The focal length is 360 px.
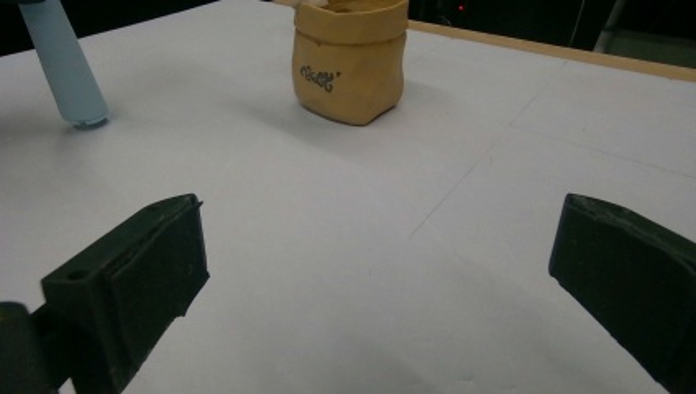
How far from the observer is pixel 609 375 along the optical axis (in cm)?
12.3

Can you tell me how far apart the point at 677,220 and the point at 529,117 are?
0.369ft

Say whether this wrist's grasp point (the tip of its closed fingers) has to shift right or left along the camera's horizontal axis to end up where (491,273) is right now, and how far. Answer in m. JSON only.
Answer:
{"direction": "right", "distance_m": 0.055}

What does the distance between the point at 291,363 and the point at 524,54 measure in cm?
35.9

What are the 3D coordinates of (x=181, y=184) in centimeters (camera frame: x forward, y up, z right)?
(21.4, 0.7, -10.0)

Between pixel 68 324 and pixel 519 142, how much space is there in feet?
0.802

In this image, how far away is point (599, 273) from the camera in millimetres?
76

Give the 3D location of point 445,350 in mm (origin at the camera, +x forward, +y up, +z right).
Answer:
(132, -57, 36)

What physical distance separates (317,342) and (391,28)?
18.6 centimetres

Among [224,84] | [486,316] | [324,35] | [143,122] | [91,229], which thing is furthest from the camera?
[224,84]

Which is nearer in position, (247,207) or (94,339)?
(94,339)

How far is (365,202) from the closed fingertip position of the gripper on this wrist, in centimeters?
8.4

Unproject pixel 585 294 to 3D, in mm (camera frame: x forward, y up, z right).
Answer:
(80, -22, 53)

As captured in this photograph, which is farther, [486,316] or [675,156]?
[675,156]

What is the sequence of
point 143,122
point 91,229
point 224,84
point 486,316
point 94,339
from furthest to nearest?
point 224,84
point 143,122
point 91,229
point 486,316
point 94,339

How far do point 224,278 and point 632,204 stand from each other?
209 millimetres

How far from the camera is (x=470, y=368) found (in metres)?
0.127

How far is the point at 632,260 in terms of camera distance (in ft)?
0.226

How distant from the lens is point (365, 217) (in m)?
0.187

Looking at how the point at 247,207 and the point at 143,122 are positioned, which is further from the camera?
the point at 143,122

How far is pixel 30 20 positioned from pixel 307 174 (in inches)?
7.44

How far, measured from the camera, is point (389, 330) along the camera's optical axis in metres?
0.139

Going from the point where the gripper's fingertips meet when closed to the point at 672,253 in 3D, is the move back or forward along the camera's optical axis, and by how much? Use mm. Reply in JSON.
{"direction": "back", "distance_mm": 50}

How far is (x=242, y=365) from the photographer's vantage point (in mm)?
131

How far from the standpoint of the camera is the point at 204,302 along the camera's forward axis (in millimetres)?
152

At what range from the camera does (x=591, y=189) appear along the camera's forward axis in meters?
0.196

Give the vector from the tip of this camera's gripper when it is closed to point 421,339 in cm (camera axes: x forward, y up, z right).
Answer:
(2.3, -4.8, 1.9)
